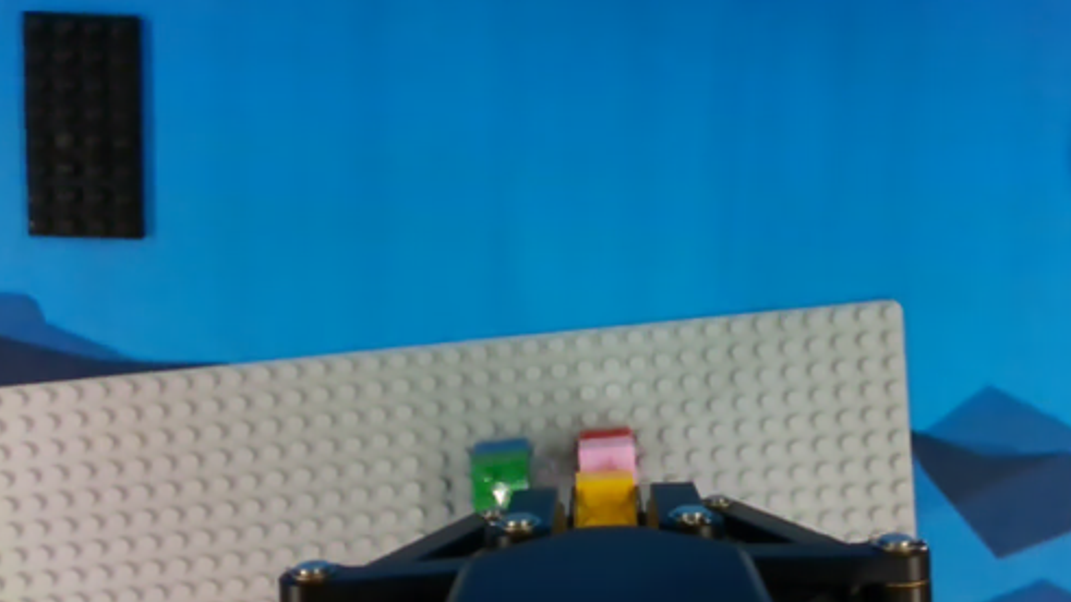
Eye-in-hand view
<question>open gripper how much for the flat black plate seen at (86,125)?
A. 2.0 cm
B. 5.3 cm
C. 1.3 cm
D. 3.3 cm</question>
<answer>D. 3.3 cm</answer>
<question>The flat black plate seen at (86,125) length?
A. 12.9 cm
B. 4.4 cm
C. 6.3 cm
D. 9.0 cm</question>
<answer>C. 6.3 cm</answer>
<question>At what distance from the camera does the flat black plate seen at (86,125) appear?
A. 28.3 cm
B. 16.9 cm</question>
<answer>A. 28.3 cm</answer>
